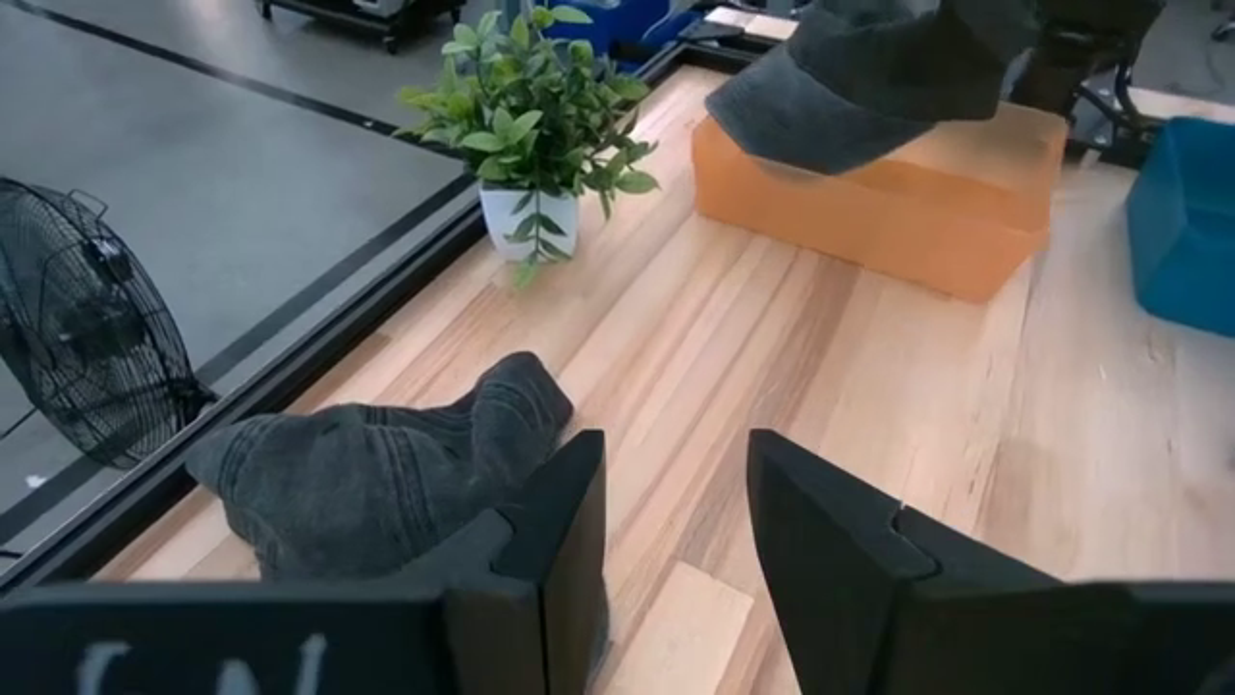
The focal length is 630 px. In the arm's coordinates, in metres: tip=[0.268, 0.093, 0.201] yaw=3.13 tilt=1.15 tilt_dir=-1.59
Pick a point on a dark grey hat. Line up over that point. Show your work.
Dark grey hat: pixel (369, 485)
Spot straight below the gripper: below the image
Offset right in the image ≈ -0.122 m
Offset up in the image ≈ 0.093 m
Image right, in the arm's axes = (cos(yaw), sin(yaw)) = (cos(3.13), sin(3.13)) = (-1.000, 0.012)
Image up, in the arm's axes = (-sin(yaw), cos(yaw)) = (-0.012, -1.000)
Move = offset right × image right + offset up × image up = -0.122 × (-1.000, 0.012) + 0.093 × (-0.012, -1.000) = (0.121, -0.094) m
Goal = tip + move = (0.268, 0.093) + (0.121, -0.094) = (0.389, -0.001) m
Distance to move = √(0.121² + (-0.094)²) = 0.153 m
Lined up before moving (within 0.02 m)? 0.153 ≥ 0.02, so no
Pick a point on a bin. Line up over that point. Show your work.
Bin: pixel (907, 201)
Spot straight below the gripper: below the image
Offset right in the image ≈ 0.179 m
Offset up in the image ≈ 0.303 m
Image right, in the arm's axes = (cos(yaw), sin(yaw)) = (cos(3.13), sin(3.13)) = (-1.000, 0.012)
Image up, in the arm's axes = (-sin(yaw), cos(yaw)) = (-0.012, -1.000)
Move = offset right × image right + offset up × image up = 0.179 × (-1.000, 0.012) + 0.303 × (-0.012, -1.000) = (-0.183, -0.301) m
Goal = tip + move = (0.268, 0.093) + (-0.183, -0.301) = (0.085, -0.208) m
Distance to move = √((-0.183)² + (-0.301)²) = 0.352 m
Lined up before moving (within 0.02 m)? 0.352 ≥ 0.02, so no
